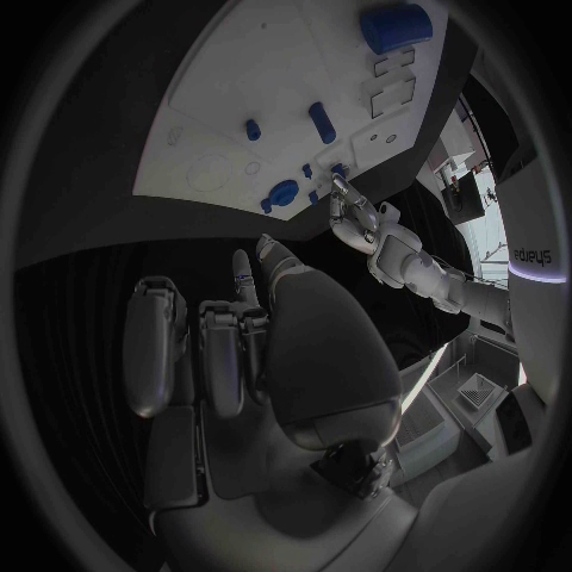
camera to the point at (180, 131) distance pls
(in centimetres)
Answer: ~10.9 centimetres
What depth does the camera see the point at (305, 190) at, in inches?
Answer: ~13.2 inches
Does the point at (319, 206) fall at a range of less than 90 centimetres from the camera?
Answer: Yes
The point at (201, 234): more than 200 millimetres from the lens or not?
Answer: Yes
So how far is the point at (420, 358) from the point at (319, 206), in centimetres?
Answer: ~143.1 centimetres
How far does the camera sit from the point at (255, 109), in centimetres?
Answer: ~11.3 centimetres
